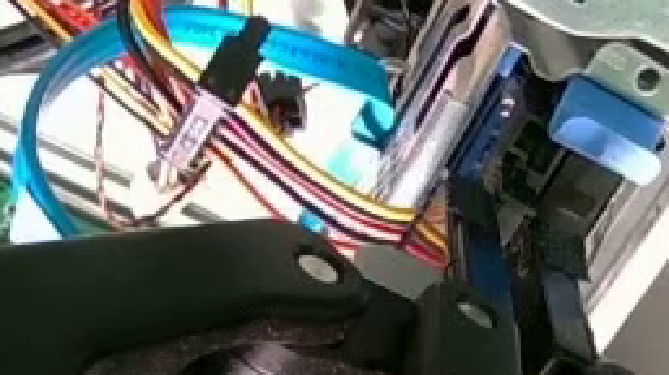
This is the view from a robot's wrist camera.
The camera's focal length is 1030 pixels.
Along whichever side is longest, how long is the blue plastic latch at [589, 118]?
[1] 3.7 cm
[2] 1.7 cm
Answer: [2] 1.7 cm
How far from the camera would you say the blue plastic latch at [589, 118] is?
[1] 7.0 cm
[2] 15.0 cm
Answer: [2] 15.0 cm
